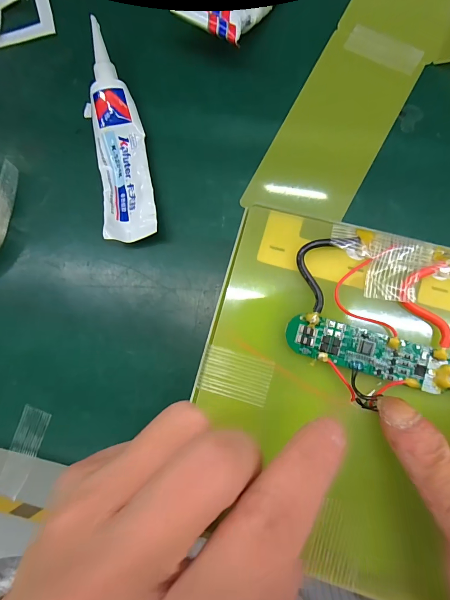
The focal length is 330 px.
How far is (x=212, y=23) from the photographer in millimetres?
204

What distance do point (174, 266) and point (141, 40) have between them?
0.175 m

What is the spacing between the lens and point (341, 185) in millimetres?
219

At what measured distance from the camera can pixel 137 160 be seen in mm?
226

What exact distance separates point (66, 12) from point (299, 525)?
13.95 inches

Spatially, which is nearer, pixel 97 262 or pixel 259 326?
pixel 259 326

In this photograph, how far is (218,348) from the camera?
14.4 cm

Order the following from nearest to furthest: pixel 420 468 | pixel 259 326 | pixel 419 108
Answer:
pixel 420 468 < pixel 259 326 < pixel 419 108

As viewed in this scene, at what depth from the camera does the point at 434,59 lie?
8.58 inches

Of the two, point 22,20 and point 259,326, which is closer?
point 259,326

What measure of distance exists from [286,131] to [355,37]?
0.082 metres

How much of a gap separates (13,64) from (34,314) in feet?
0.635

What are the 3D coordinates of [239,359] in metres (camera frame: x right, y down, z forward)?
(0.006, 0.026, 0.143)

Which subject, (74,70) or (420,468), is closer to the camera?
(420,468)

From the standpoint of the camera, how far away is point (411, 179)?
0.215 metres

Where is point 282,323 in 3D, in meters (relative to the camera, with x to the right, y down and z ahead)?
(0.025, 0.010, 0.143)

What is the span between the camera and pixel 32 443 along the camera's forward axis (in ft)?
0.721

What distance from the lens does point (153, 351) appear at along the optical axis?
0.222m

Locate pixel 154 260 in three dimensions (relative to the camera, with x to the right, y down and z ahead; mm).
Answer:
(-49, -27, 226)

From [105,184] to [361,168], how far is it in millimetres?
175

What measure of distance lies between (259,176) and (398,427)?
0.563 feet

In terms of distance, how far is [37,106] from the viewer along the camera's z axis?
245mm

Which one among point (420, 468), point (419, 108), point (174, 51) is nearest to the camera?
point (420, 468)
